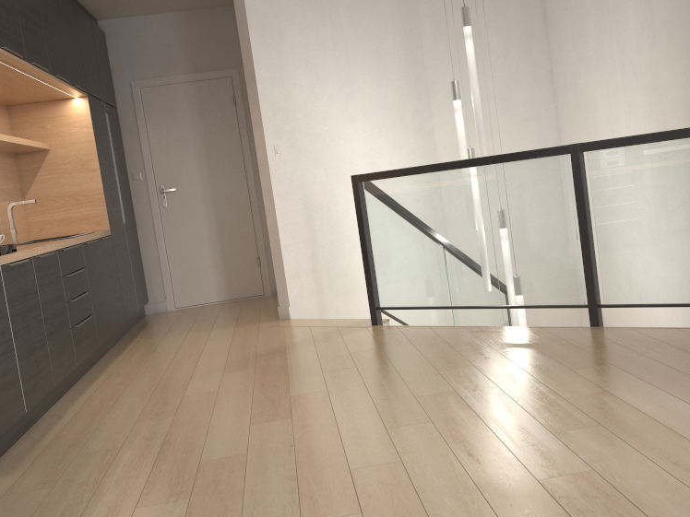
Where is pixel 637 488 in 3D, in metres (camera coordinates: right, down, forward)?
(0.83, 0.65, 2.30)

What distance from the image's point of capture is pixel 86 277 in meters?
5.38

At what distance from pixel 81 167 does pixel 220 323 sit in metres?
1.60

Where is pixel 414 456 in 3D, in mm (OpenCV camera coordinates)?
(241, 686, 2830)

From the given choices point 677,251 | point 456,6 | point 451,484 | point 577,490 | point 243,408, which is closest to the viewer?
point 577,490

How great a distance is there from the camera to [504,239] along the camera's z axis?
15.5ft

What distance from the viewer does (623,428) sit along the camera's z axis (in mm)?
2800

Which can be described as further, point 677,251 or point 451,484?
point 677,251

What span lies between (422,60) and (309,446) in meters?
5.30

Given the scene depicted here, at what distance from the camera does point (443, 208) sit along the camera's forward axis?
195 inches

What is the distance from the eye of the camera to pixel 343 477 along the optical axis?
2.73m

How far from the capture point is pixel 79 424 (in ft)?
13.0

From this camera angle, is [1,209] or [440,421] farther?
[1,209]

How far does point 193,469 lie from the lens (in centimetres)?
305

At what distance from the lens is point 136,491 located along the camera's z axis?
2902mm

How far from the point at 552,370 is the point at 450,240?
1447 mm

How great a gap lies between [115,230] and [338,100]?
207cm

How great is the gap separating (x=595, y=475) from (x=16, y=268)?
9.46 feet

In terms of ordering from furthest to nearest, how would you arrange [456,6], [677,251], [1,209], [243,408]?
[456,6]
[1,209]
[677,251]
[243,408]

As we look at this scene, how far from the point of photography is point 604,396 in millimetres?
3178

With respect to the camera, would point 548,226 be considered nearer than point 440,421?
No

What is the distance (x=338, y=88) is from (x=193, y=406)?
11.6 feet

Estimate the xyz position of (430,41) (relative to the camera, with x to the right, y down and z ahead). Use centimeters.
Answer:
(81, -206, 769)
